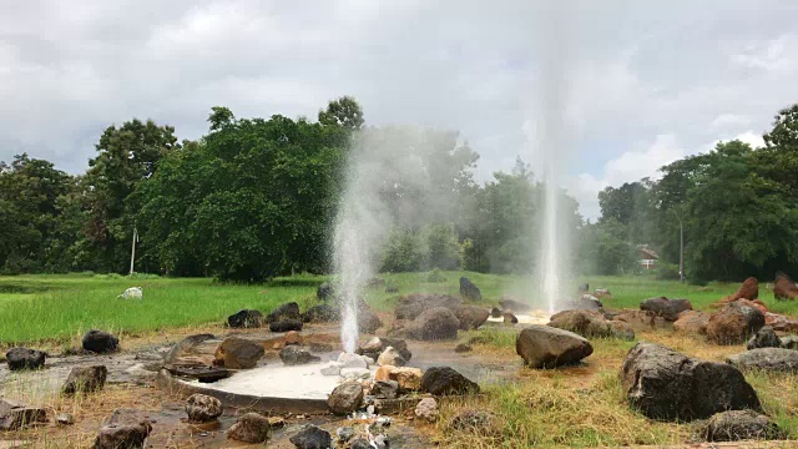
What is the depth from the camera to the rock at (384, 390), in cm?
748.4
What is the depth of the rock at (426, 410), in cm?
673.8
